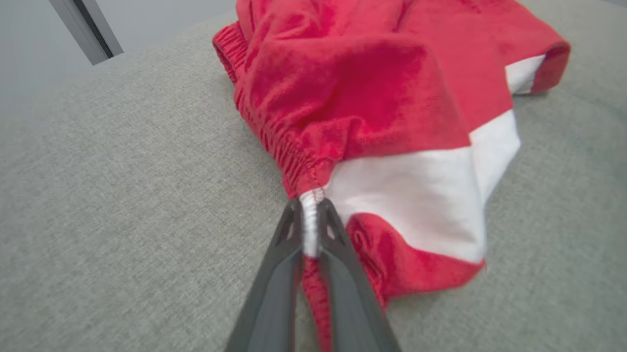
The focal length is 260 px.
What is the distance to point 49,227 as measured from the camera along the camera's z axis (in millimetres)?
112

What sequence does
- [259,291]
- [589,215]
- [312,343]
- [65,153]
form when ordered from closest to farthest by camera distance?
[259,291], [312,343], [589,215], [65,153]

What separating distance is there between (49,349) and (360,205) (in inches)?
4.68

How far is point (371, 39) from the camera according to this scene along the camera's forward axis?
87 millimetres

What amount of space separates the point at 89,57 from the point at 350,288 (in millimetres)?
644

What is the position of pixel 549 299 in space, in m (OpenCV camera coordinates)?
(0.092, 0.048, 0.093)

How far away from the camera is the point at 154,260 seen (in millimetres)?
101

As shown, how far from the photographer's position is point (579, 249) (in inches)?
4.14

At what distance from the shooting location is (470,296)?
9.3cm

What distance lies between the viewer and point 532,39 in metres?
0.142

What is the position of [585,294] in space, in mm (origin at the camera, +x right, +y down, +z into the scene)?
(109, 47, 94)

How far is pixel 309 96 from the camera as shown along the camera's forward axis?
97 mm

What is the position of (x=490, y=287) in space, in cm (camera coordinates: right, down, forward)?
(6.8, 4.3, 9.5)

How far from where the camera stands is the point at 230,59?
0.157 m

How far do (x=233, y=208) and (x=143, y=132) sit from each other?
85 millimetres

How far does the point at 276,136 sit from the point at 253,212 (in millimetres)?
35

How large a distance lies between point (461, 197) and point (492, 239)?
0.138 ft

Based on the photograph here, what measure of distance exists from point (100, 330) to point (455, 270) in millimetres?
123

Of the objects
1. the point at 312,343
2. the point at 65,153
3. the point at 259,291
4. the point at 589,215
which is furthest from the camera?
the point at 65,153

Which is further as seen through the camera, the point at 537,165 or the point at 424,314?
the point at 537,165

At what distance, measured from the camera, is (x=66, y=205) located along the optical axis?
12.0 cm

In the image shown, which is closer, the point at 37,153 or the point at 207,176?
the point at 207,176

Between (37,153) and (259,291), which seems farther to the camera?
(37,153)
